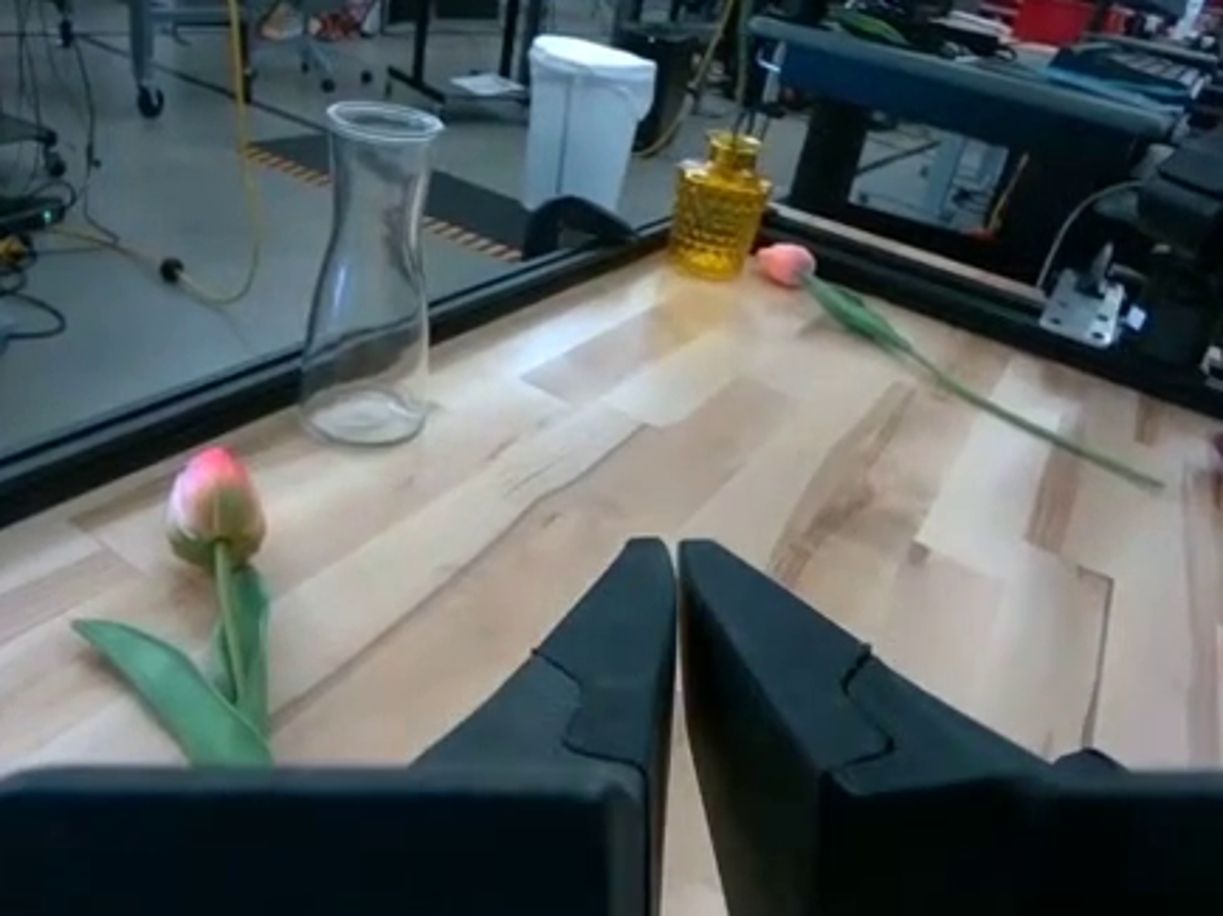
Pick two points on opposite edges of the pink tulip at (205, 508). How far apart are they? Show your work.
Actual size ~ 3.0 cm
Edge pixels: (168, 516), (256, 499)
Apparent size = sqrt((256 - 168)**2 + (516 - 499)**2) = 90 px
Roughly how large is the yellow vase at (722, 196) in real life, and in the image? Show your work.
Actual size ~ 10.7 cm
Edge pixels: (711, 278), (731, 133)
Apparent size = sqrt((731 - 711)**2 + (278 - 133)**2) = 146 px
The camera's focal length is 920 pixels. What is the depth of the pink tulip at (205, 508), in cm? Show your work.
Distance from the camera = focal length * actual size / apparent size = 920 * 3.0 / 90 = 30.7 cm
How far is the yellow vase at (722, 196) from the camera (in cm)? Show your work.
Distance from the camera = focal length * actual size / apparent size = 920 * 10.7 / 146 = 67.4 cm
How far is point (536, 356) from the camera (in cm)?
52.6
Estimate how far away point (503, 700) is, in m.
0.067
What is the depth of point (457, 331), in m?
0.531
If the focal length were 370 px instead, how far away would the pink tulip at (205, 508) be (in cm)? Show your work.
Distance from the camera = focal length * actual size / apparent size = 370 * 3.0 / 90 = 12.3 cm
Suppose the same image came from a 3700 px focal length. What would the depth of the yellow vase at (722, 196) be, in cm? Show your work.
Distance from the camera = focal length * actual size / apparent size = 3700 * 10.7 / 146 = 271.2 cm
